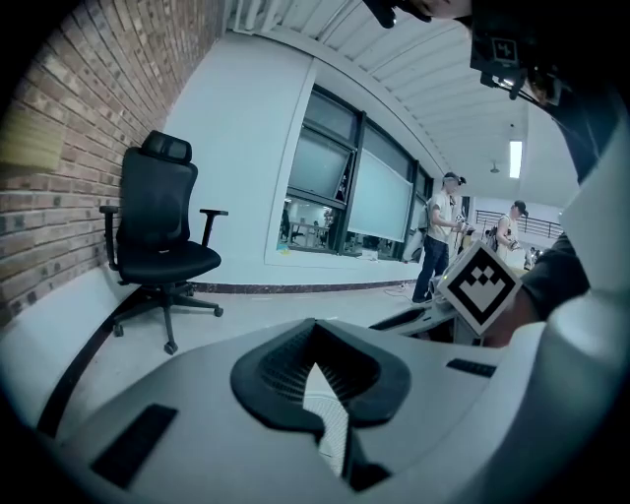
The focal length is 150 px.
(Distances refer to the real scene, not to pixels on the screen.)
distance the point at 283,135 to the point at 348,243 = 167.4 cm
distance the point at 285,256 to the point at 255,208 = 52.5 cm
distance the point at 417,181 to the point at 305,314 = 347.1 cm
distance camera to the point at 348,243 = 224.9 cm
